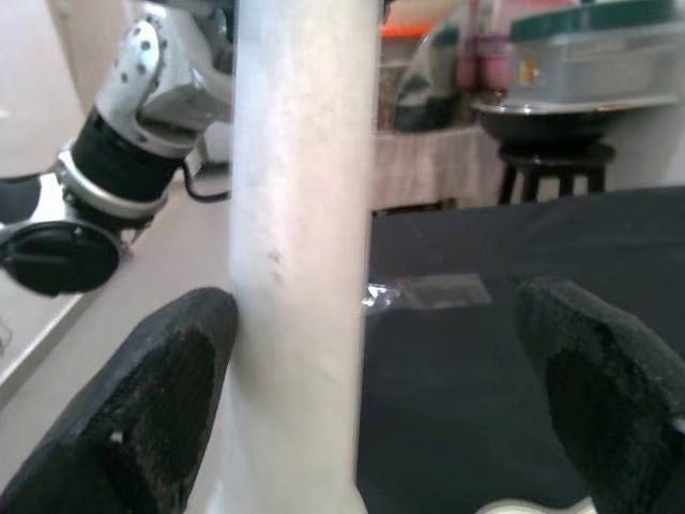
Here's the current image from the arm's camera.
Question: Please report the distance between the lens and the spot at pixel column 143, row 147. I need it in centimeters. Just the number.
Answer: 24.5

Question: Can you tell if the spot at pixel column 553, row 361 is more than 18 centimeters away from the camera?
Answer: No.

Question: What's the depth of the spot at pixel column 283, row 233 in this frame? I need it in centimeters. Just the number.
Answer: 9.4

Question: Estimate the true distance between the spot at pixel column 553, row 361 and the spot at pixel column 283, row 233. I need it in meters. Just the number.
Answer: 0.060

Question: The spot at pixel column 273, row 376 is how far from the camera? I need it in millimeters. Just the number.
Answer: 96

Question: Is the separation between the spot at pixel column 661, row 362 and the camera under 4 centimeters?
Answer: No.

